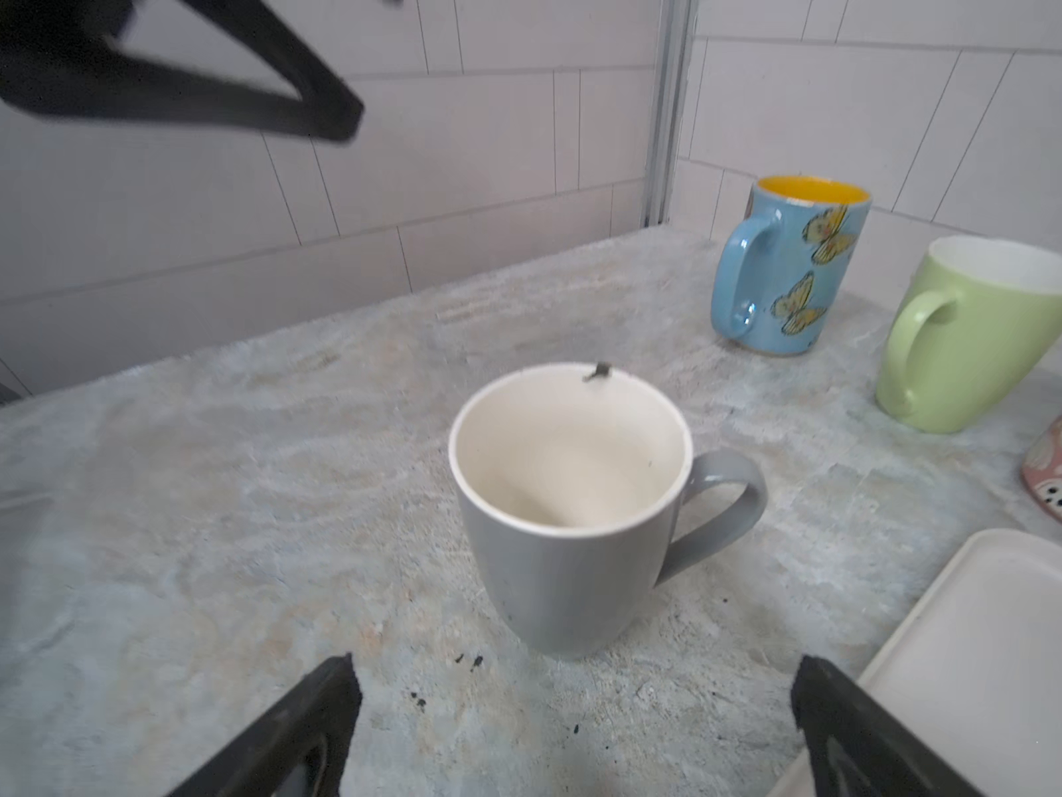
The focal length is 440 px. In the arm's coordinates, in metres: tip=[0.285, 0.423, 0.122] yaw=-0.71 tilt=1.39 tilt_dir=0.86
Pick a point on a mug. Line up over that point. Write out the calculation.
Mug: at (787, 253)
Spot straight below the gripper: below the image
Gap right in the image: about 0.165 m
Gap up in the image: about 0.292 m
Image right, in the arm's axes = (cos(yaw), sin(yaw)) = (cos(-0.71), sin(-0.71)) = (0.758, -0.652)
Image up, in the arm's axes = (-sin(yaw), cos(yaw)) = (0.652, 0.758)
Move = gap right * image right + gap up * image up = 0.165 * (0.758, -0.652) + 0.292 * (0.652, 0.758) = (0.315, 0.114) m
Goal = tip + move = (0.285, 0.423) + (0.315, 0.114) = (0.600, 0.537) m
Length of the move = sqrt(0.315^2 + 0.114^2) = 0.335 m
Lined up before the move (within 0.02 m)? 0.335 >= 0.02, so no
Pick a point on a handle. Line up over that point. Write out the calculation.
Handle: at (729, 322)
Spot straight below the gripper: below the image
Gap right in the image: about 0.127 m
Gap up in the image: about 0.278 m
Image right, in the arm's axes = (cos(yaw), sin(yaw)) = (cos(-0.71), sin(-0.71)) = (0.758, -0.652)
Image up, in the arm's axes = (-sin(yaw), cos(yaw)) = (0.652, 0.758)
Move = gap right * image right + gap up * image up = 0.127 * (0.758, -0.652) + 0.278 * (0.652, 0.758) = (0.278, 0.128) m
Goal = tip + move = (0.285, 0.423) + (0.278, 0.128) = (0.563, 0.551) m
Length of the move = sqrt(0.278^2 + 0.128^2) = 0.306 m
Lined up before the move (within 0.02 m)? 0.306 >= 0.02, so no
